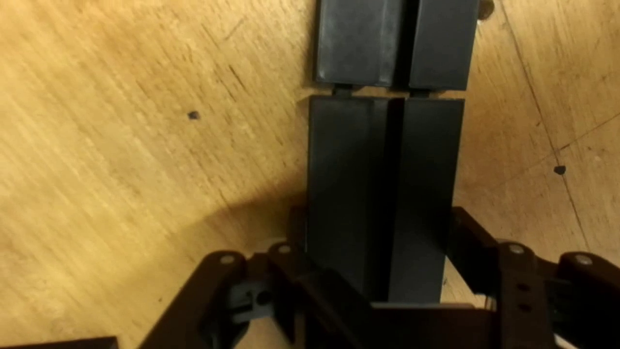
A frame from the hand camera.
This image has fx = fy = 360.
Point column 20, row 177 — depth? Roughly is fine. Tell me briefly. About 14 centimetres from the camera.
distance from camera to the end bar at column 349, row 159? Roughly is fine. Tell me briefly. Somewhere near 15 centimetres.
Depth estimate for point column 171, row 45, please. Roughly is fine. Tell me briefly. Its depth is about 14 centimetres.
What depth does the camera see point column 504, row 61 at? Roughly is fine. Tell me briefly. Somewhere near 16 centimetres.
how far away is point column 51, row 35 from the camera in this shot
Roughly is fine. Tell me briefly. Roughly 13 centimetres from the viewpoint.
